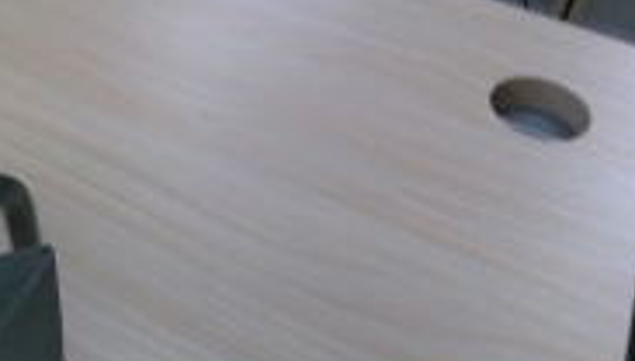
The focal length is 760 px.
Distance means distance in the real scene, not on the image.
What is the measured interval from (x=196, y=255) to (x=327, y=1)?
19.6 centimetres

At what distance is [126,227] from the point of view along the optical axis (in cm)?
29.3

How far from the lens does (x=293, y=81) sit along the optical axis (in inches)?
14.62

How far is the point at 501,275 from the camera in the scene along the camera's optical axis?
0.975ft

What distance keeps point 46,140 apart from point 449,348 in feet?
0.624

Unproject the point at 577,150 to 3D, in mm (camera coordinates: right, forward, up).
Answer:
(120, 357, 13)

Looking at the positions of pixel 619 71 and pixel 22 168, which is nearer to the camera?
pixel 22 168

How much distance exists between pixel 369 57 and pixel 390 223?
0.377ft

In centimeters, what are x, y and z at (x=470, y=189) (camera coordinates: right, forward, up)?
(6.5, 33.0, -0.4)

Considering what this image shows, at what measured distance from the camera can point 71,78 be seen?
14.00 inches

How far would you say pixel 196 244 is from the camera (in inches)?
11.42

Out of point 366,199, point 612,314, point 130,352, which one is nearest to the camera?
point 130,352

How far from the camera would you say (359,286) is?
0.285 metres

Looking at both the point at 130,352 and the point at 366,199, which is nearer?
the point at 130,352

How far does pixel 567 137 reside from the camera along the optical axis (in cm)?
36.4

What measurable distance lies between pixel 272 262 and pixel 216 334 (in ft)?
0.131

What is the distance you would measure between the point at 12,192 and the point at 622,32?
1691 mm

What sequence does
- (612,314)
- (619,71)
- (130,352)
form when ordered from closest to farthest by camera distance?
(130,352)
(612,314)
(619,71)

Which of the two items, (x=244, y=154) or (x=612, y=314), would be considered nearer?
(x=612, y=314)

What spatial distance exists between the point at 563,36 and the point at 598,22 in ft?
4.387

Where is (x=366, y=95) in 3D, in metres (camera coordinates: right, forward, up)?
(0.023, 0.370, 0.040)

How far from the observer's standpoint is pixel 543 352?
0.897 ft

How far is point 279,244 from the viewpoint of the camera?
29.5 cm
